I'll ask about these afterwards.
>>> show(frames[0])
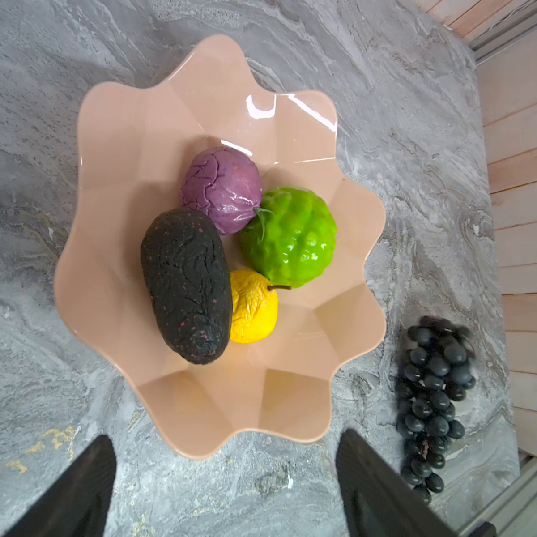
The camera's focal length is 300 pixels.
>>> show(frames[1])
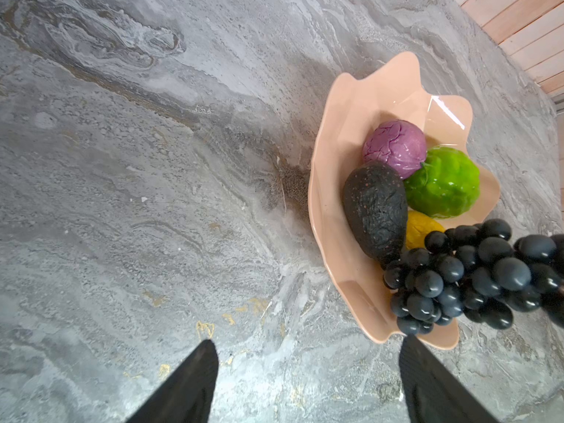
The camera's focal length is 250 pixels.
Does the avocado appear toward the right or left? right
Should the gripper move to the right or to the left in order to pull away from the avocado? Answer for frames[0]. right
